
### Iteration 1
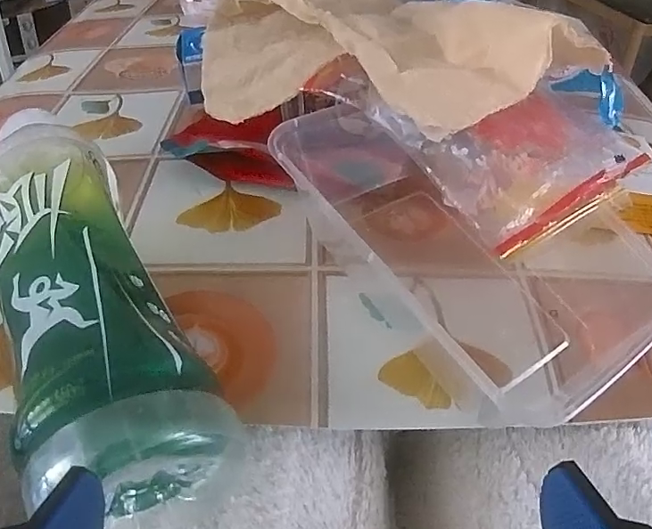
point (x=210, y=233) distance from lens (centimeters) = 26.1

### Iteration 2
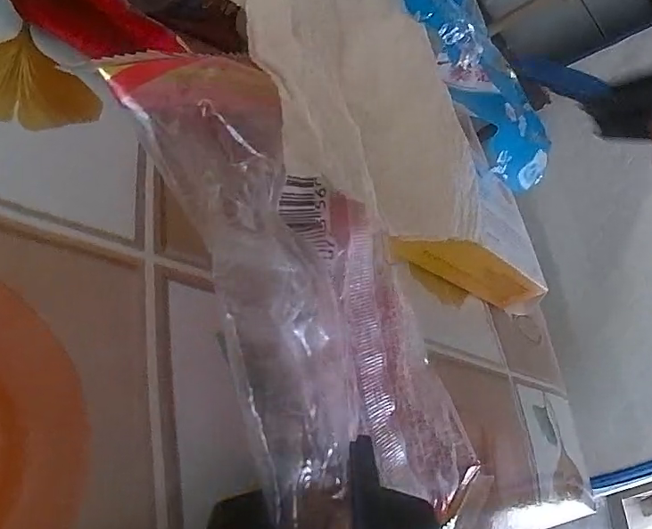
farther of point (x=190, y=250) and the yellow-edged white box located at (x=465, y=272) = yellow-edged white box located at (x=465, y=272)
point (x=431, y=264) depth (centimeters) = 24.9

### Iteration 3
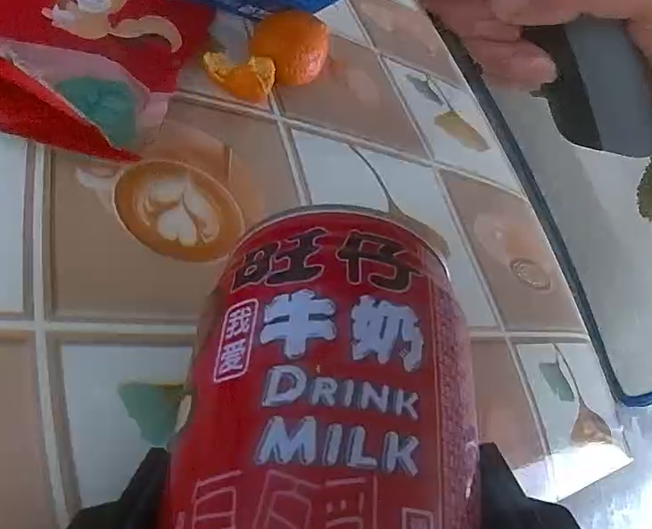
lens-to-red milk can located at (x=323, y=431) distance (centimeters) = 8.2
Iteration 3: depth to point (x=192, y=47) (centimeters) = 20.8

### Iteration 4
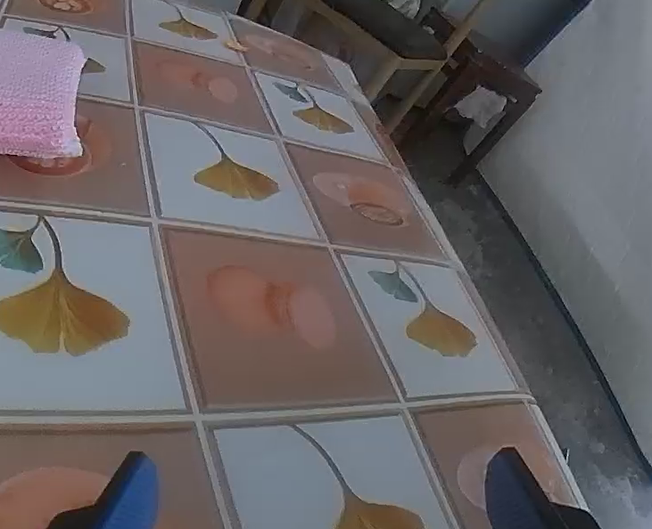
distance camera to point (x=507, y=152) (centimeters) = 181.0
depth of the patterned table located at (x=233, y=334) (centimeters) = 21.0

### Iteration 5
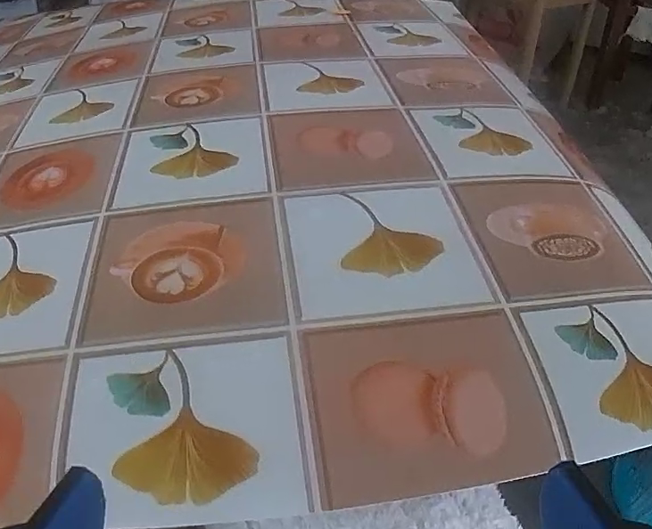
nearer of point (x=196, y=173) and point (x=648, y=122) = point (x=196, y=173)
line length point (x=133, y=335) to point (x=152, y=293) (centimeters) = 2.4
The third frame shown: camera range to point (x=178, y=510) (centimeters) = 8.2
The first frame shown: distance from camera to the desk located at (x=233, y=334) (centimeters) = 21.5

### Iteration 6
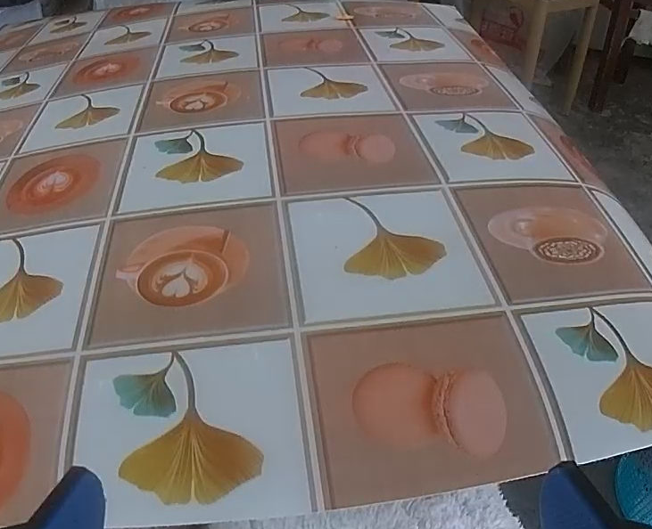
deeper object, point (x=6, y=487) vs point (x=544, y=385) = point (x=544, y=385)
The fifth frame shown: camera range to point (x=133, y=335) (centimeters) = 21.9
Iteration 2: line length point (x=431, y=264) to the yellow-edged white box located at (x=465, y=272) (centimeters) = 2.1
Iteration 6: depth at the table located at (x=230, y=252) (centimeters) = 26.4
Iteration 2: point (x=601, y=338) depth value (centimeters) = 147.3
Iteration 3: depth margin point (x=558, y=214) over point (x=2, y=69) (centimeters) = 148.8
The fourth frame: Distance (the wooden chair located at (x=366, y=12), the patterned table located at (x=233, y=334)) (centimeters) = 109.1
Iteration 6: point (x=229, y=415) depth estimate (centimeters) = 19.5
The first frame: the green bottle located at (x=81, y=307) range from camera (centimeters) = 14.8
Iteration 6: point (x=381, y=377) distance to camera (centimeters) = 20.8
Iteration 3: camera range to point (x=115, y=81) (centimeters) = 16.6
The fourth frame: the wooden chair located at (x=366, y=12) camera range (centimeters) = 112.0
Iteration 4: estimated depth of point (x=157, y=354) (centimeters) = 18.5
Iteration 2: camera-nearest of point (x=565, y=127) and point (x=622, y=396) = point (x=622, y=396)
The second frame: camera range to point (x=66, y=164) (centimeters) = 12.9
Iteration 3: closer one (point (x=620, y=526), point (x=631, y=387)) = point (x=620, y=526)
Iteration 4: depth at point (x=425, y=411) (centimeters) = 23.3
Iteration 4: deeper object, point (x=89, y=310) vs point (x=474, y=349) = point (x=474, y=349)
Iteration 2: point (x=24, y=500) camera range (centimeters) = 8.5
